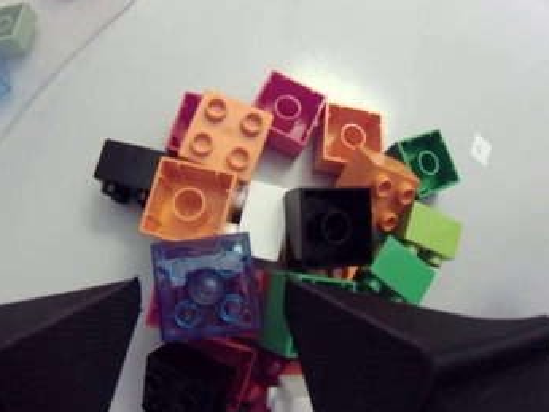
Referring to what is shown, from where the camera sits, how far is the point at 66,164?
0.567 feet

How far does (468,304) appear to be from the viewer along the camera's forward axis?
0.19 metres

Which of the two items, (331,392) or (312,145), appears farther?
(312,145)

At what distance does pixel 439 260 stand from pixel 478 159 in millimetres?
92

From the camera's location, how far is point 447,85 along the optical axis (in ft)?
0.72

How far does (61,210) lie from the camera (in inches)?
6.60

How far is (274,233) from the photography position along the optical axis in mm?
150

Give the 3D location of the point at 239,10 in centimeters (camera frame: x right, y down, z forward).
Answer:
(-1.9, -12.6, 20.8)

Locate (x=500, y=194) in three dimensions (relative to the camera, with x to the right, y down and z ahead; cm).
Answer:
(15.4, -0.6, 21.0)

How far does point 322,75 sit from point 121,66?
12.0 cm

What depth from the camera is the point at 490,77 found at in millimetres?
230

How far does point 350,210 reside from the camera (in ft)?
0.49

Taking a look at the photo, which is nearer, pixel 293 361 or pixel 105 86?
pixel 293 361

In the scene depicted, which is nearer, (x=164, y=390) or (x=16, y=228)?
(x=164, y=390)

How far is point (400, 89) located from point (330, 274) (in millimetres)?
131

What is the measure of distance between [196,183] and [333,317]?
0.277 feet

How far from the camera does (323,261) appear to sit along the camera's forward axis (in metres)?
0.14

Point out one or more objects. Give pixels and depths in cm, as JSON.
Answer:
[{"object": "blue brick", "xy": [198, 298], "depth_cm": 10.9}]
